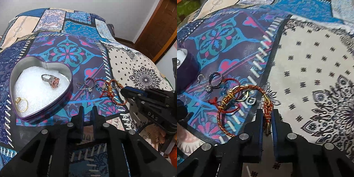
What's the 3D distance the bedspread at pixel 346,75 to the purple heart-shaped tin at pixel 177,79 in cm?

~22.0 centimeters

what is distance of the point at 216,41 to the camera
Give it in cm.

Depth: 17.2 centimeters.

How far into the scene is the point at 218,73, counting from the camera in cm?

15.5 centimeters.

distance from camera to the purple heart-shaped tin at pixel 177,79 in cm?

I'd estimate 13.4 centimeters.

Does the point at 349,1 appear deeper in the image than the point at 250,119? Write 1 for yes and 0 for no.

1

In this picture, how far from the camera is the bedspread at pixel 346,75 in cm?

Its depth is about 12.1 centimeters.

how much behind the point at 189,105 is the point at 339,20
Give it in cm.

Roughly 14.8 centimeters farther from the camera.

